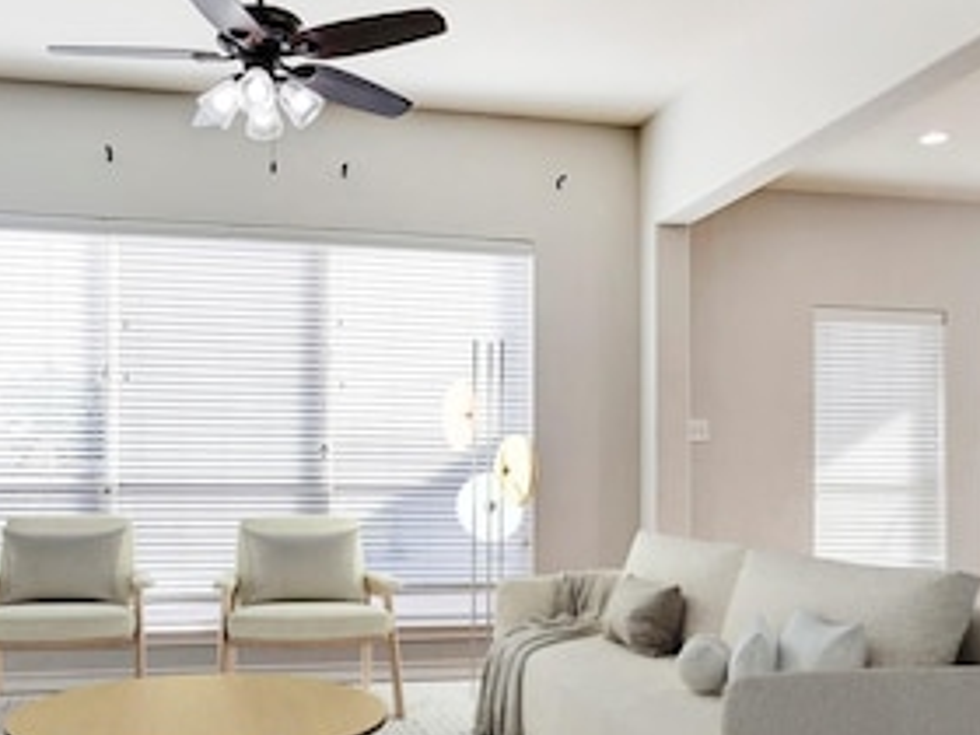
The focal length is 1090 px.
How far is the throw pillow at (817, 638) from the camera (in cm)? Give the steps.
Edge pixels: (778, 641), (867, 641)
Real span ≈ 22.4 cm
Apparent span = 867 - 778 = 89 px
Depth = focal length * real span / apparent span = 1090 * 22.4 / 89 = 274.3 cm
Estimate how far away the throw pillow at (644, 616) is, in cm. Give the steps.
Edge pixels: (602, 617), (685, 616)
Real span ≈ 29.1 cm
Apparent span = sqrt((685 - 602)^2 + (617 - 616)^2) = 83 px
Depth = focal length * real span / apparent span = 1090 * 29.1 / 83 = 382.2 cm
